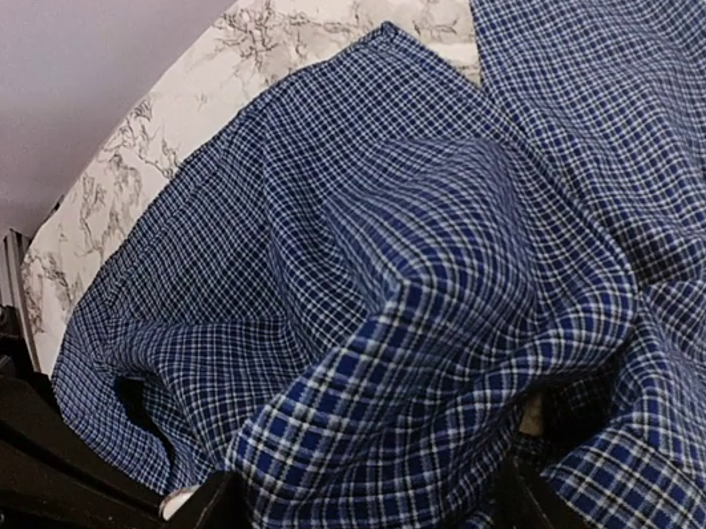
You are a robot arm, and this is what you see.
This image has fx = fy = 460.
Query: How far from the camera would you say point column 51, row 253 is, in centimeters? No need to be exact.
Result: 39 cm
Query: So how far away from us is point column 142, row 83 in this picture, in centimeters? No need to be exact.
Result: 42 cm
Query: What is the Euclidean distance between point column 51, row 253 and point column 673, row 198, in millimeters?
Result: 496 mm
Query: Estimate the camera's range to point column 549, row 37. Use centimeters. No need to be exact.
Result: 23 cm
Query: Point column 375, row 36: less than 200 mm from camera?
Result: No
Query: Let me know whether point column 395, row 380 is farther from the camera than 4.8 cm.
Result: Yes
